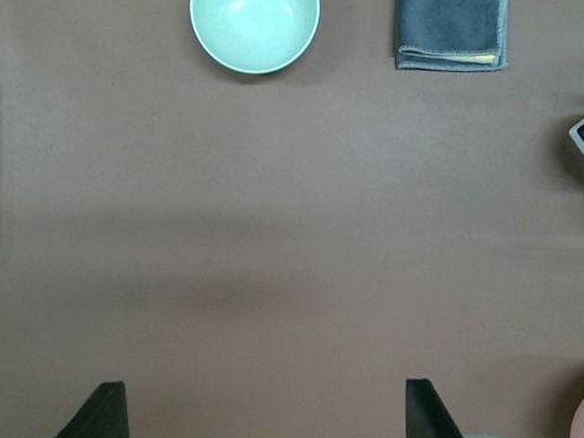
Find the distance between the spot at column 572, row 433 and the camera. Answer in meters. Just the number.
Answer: 0.53
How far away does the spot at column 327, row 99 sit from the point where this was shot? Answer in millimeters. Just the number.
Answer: 549
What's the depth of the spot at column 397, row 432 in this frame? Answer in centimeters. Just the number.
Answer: 58
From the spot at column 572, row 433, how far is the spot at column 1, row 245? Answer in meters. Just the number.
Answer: 0.71
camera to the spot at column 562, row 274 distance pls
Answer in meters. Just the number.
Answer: 0.56
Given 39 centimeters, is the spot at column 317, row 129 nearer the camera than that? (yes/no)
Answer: No.
